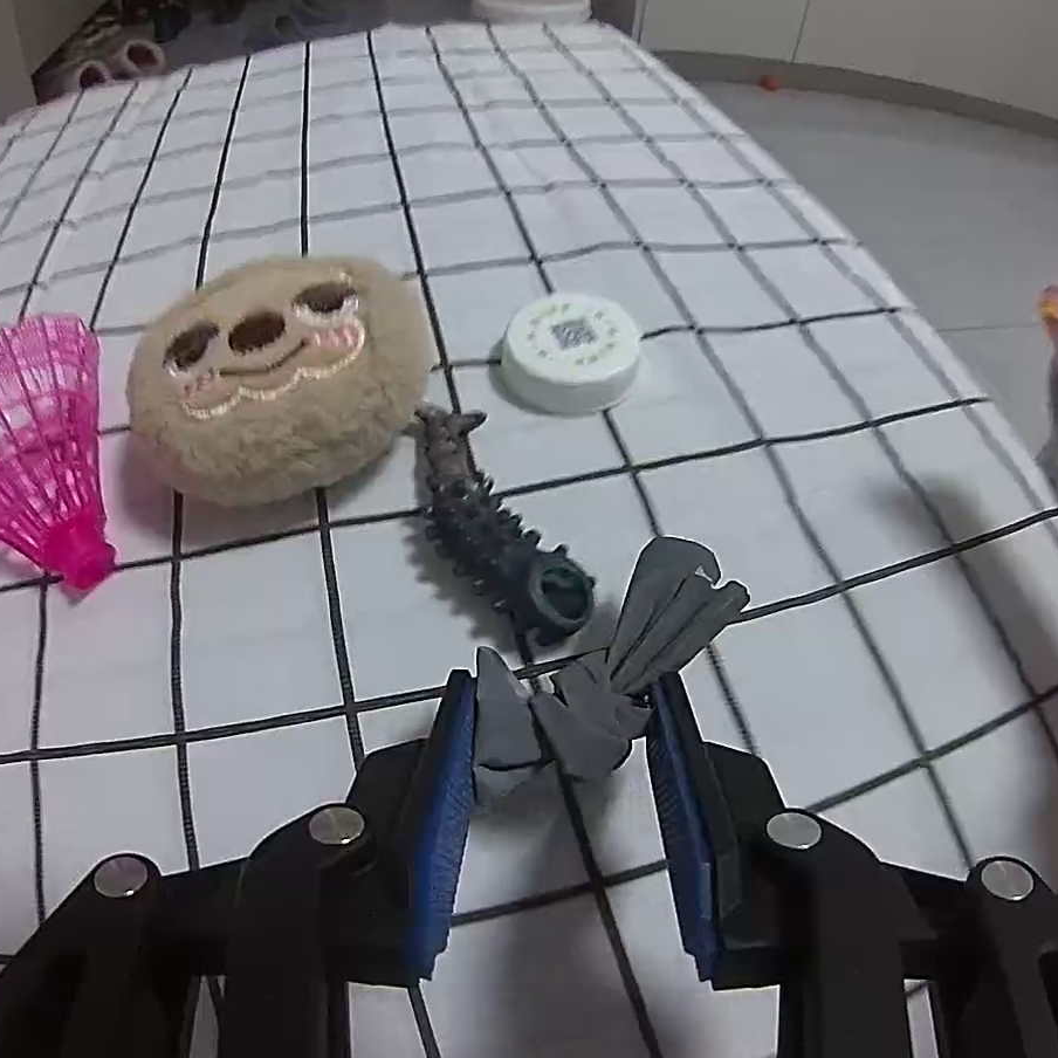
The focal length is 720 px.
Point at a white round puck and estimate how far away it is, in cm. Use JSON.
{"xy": [574, 352], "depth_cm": 19.0}
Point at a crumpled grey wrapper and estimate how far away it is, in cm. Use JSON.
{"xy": [659, 619], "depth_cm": 13.0}
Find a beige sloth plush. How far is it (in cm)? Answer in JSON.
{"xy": [284, 379], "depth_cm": 14.1}
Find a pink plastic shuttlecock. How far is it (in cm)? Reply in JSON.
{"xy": [15, 444], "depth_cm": 13.8}
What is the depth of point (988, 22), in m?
1.388
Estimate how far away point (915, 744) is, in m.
0.141
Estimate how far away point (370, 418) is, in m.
0.151
